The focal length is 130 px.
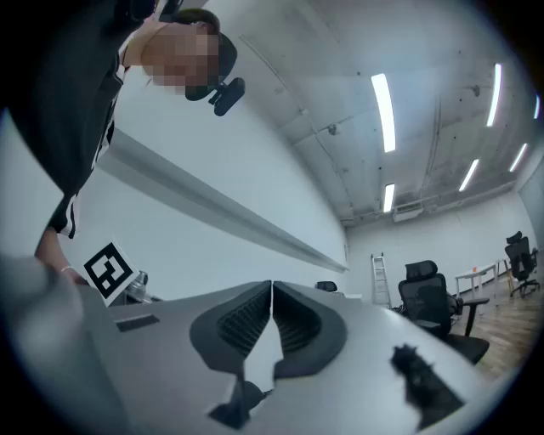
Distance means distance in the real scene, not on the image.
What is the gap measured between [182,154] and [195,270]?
2.127ft

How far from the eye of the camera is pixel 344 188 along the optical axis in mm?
2939

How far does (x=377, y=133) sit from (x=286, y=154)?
1.93 metres

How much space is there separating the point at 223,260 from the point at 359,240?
17.213 ft

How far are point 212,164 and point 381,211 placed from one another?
16.864 feet

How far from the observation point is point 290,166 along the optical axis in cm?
173.1

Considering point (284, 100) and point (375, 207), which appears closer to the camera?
point (284, 100)

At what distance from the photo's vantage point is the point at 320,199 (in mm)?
2608

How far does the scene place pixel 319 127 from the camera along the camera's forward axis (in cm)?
180.9

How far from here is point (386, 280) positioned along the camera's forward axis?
324.4cm

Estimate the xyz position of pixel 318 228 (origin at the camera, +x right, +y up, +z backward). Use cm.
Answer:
(73.6, -20.7, -200.7)

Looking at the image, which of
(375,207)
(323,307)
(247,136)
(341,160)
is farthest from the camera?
(375,207)

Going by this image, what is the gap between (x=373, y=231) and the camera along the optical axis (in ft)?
13.78

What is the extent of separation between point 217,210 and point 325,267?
2.35m

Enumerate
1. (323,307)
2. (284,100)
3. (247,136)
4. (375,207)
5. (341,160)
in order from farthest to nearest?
(375,207) > (341,160) > (284,100) > (247,136) > (323,307)

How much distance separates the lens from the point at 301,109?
1554 millimetres

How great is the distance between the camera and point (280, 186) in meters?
1.34

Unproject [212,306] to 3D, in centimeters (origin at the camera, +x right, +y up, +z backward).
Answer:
(-3.5, -5.1, -6.0)

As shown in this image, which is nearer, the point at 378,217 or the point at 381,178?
the point at 381,178

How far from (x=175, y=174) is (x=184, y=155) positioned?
116mm

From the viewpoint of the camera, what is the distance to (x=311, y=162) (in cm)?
238.5

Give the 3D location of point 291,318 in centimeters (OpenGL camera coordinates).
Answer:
(1.3, -7.0, -7.4)

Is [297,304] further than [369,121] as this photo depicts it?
No
